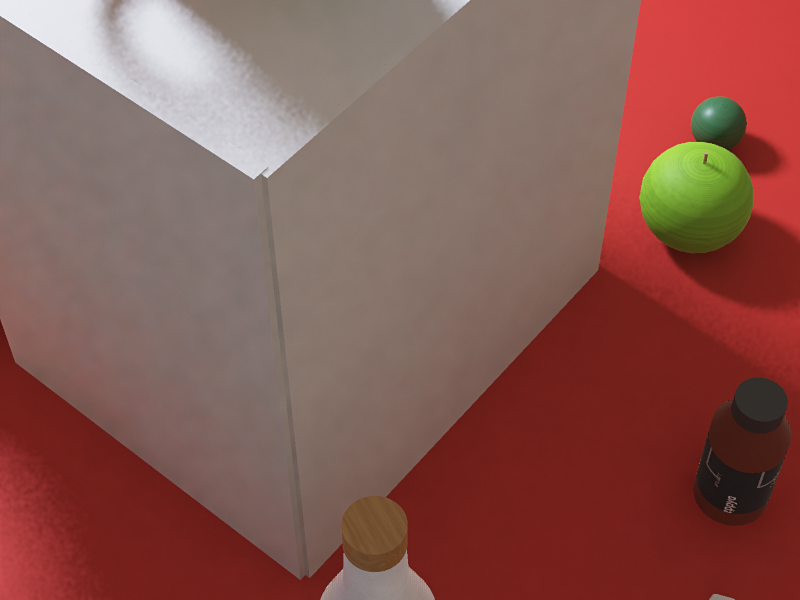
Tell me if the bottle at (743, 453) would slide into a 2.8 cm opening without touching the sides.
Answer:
No
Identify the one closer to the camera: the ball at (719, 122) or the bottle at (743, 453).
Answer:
The bottle
